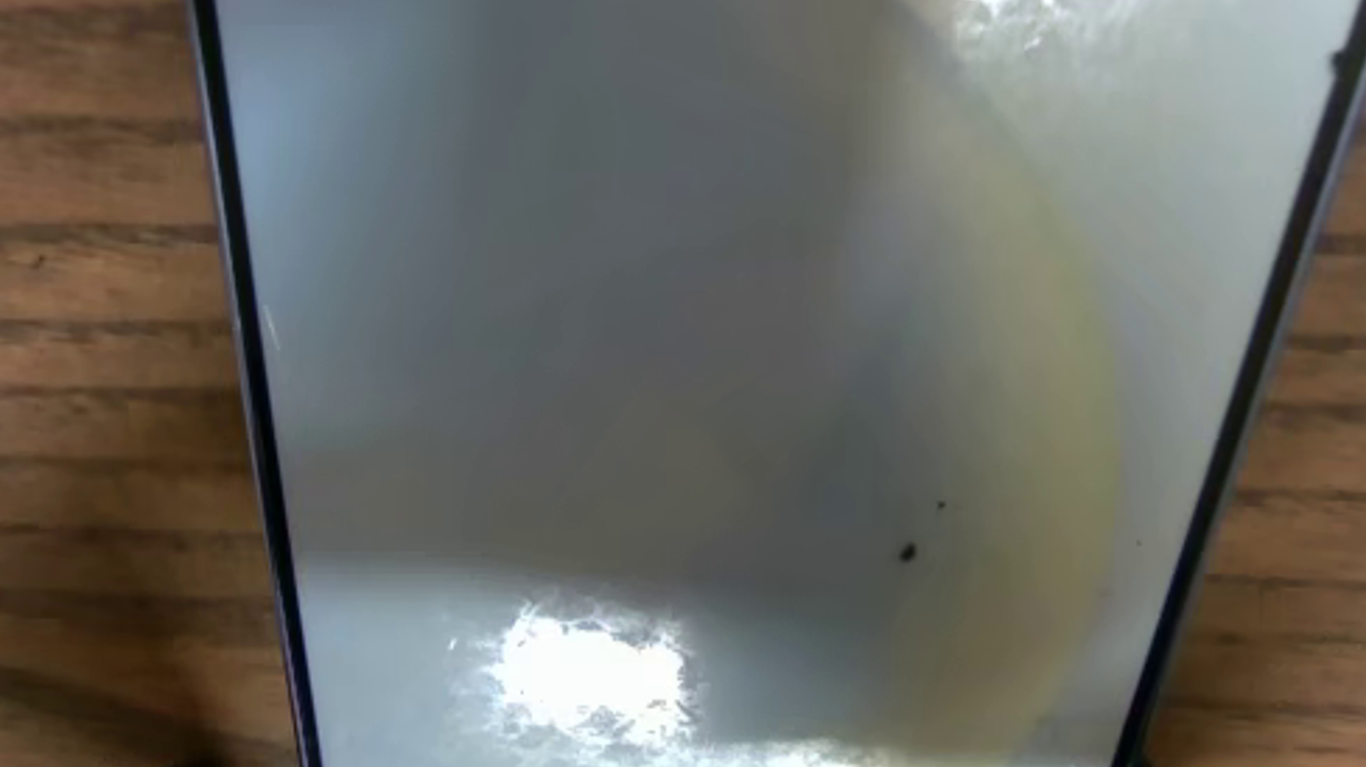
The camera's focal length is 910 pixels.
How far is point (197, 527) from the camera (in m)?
0.08
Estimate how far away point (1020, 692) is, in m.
0.08
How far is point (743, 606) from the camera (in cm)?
7.9
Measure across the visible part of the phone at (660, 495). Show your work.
Real size ≈ 8.1 cm
Edge pixels: (261, 495), (1221, 495)
Size in the image = 1221 - 261 = 960 px
